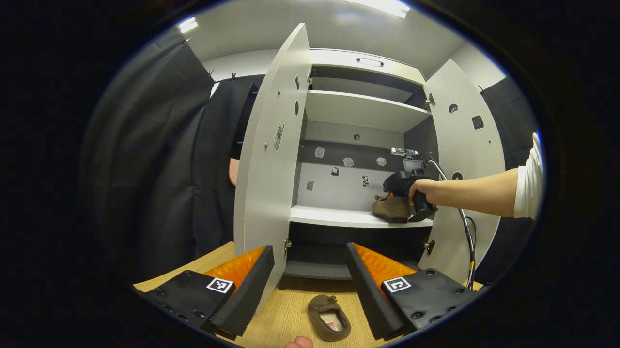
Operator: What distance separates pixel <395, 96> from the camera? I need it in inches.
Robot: ~24 in
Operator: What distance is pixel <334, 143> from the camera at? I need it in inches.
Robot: ~29 in
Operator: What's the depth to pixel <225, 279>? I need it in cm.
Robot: ~7 cm
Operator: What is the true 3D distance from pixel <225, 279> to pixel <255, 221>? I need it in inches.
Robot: ~4 in
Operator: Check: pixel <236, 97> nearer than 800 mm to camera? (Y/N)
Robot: N
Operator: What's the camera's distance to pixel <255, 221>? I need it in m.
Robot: ~0.18 m
